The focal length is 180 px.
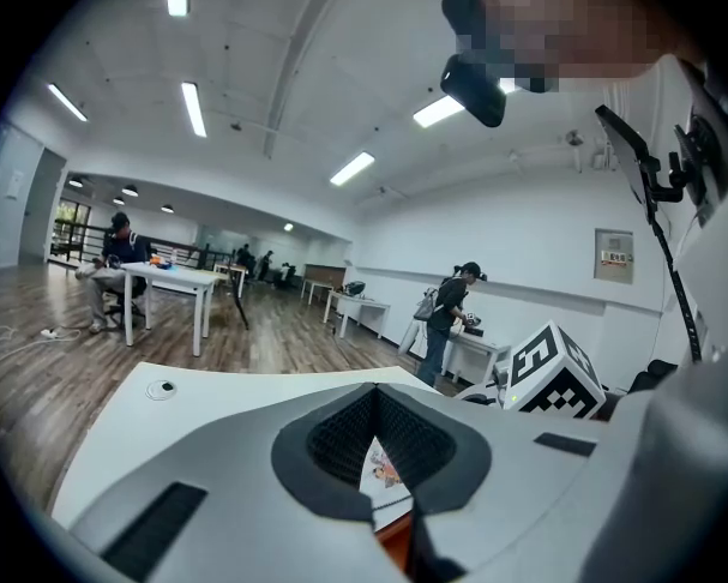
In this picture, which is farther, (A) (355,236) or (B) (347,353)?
(A) (355,236)

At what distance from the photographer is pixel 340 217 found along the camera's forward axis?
458.7 cm

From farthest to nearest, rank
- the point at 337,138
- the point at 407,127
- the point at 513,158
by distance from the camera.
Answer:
the point at 337,138 → the point at 407,127 → the point at 513,158

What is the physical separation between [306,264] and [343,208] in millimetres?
2276

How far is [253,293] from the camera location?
15.680ft

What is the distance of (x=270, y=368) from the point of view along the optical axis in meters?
1.619

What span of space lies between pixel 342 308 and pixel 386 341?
1695 millimetres

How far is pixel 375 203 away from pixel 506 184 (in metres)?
3.019

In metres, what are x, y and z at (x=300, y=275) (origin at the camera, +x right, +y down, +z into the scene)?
(-2.172, -0.557, 6.038)

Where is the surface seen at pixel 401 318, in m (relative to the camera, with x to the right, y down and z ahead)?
(0.700, 0.510, 3.345)

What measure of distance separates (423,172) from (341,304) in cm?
363.4

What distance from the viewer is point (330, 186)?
4.235 meters

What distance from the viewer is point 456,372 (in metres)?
2.257

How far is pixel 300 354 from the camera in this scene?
7.027ft

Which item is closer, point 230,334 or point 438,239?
point 230,334

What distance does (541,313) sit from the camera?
1540 millimetres

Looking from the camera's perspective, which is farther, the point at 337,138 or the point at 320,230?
the point at 320,230

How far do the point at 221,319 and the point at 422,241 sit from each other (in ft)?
11.648

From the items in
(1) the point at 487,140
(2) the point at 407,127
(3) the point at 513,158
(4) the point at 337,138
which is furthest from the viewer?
(4) the point at 337,138

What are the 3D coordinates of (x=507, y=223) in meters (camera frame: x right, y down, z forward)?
(1.899, -0.916, 1.930)

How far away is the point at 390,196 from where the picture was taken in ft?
12.424

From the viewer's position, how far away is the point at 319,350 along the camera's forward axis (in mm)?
2392

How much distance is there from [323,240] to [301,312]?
255.1cm
